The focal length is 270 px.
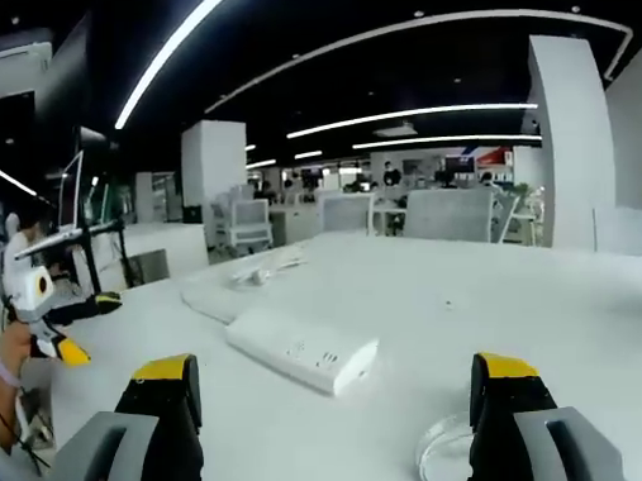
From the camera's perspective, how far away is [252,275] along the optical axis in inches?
24.89

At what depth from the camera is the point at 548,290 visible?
394 millimetres

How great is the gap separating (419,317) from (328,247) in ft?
1.98

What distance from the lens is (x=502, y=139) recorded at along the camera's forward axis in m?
3.79

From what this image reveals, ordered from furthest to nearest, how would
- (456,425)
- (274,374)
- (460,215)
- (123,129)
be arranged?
(123,129) > (460,215) > (274,374) > (456,425)

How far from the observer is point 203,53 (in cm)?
227.3

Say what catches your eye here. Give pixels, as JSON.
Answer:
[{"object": "clear coil", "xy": [445, 453]}]

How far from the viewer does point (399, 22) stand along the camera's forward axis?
5.991 ft

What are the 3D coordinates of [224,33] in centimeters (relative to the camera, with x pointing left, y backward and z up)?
(100.9, -197.2, 208.4)

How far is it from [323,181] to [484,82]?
10.494ft

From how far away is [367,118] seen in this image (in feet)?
14.26

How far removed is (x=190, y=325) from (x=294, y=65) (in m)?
3.35

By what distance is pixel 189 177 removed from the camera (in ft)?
15.03

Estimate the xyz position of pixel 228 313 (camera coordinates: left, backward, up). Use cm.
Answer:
(17.2, -46.1, -13.3)

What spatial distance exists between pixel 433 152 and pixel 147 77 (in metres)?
4.52

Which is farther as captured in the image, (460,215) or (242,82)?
(242,82)

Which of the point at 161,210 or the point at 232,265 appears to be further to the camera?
the point at 161,210

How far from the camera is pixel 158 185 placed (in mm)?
5011
